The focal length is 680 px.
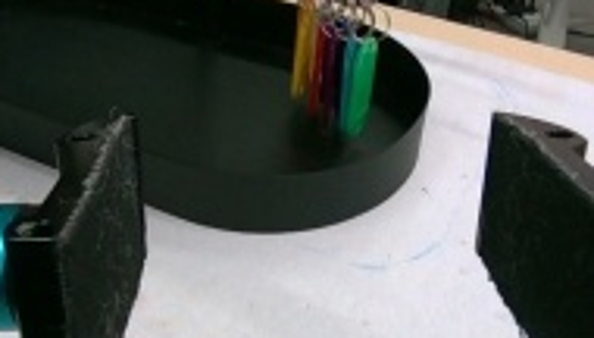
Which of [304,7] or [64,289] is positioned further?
[304,7]

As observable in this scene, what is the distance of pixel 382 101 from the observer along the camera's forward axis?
0.357m

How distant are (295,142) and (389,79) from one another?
0.065 m

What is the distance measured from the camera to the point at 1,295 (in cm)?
7.9

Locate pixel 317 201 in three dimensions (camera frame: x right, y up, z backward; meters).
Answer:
(0.008, -0.013, -0.271)

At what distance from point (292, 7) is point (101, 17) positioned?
0.129 metres

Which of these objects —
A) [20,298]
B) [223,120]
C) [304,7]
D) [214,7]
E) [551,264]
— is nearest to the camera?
[20,298]

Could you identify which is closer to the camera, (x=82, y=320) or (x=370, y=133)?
(x=82, y=320)

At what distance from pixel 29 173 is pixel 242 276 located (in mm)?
117

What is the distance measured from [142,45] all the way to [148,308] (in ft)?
0.669

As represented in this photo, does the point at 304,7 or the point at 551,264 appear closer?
the point at 551,264

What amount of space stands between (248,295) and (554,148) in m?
0.167

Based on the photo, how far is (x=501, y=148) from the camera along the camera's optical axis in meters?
0.115

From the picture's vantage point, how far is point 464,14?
1.855m

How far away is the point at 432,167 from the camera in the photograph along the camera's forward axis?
0.318m

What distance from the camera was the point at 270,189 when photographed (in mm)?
264

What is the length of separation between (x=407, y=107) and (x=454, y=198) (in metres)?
0.061

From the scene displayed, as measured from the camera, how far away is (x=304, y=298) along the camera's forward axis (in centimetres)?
24.9

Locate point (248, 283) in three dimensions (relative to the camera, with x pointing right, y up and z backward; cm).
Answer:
(-1.9, -4.3, -25.5)

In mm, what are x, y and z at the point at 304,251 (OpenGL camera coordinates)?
(3, -33, -270)

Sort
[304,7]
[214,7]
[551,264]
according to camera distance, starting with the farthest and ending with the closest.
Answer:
[214,7] > [304,7] > [551,264]

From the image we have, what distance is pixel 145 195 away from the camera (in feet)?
0.928

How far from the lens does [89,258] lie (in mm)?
84
